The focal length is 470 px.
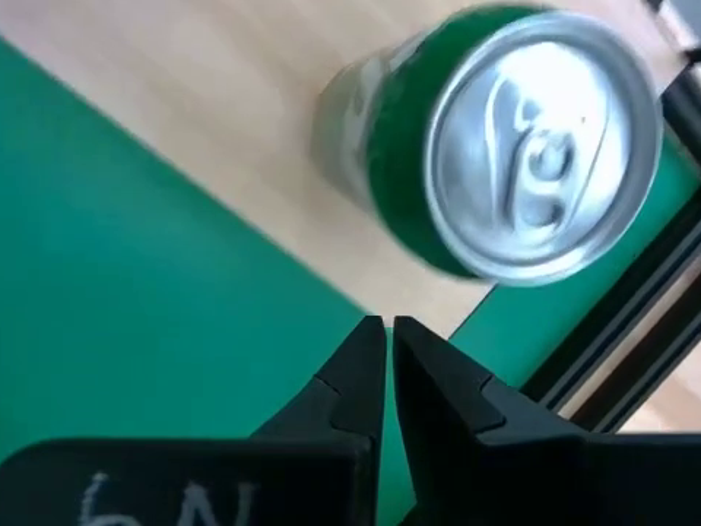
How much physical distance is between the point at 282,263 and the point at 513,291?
149mm

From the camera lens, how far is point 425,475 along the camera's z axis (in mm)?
79

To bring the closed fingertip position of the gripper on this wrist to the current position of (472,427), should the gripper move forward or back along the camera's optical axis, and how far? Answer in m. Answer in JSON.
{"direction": "back", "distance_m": 0.049}

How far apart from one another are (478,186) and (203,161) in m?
0.14

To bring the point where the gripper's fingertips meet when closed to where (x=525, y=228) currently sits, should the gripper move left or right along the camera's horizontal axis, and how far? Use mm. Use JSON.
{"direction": "right", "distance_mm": 29}

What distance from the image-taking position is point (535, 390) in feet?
1.06

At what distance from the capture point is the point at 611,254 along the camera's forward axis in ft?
1.03

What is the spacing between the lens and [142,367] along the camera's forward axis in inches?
10.65

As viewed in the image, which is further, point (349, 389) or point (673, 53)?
point (673, 53)

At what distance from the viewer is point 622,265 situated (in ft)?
1.04

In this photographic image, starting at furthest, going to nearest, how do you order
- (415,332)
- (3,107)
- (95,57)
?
(3,107) > (95,57) > (415,332)

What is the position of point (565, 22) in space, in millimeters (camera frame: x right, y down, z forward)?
(45, -50, 98)

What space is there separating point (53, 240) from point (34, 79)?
7.7 cm

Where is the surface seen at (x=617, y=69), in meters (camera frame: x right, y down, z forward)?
(0.060, -0.043, 0.105)

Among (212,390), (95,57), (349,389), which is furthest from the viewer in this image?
(212,390)

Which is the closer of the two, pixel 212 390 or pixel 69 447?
pixel 69 447

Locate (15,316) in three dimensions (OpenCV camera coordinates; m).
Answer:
(-0.176, 0.028, 0.248)

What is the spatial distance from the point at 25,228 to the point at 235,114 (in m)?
0.13

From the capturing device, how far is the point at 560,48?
100 millimetres

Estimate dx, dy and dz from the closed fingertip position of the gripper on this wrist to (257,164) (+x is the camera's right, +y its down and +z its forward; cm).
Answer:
(-5.1, -6.1, 9.8)

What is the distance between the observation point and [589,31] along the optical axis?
0.10 m

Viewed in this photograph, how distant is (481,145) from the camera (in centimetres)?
9.9

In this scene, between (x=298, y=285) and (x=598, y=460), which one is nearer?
(x=598, y=460)

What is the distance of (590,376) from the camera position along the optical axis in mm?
318

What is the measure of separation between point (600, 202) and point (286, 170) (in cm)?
13.4

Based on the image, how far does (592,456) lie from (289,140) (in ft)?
0.62

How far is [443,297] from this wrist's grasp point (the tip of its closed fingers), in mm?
141
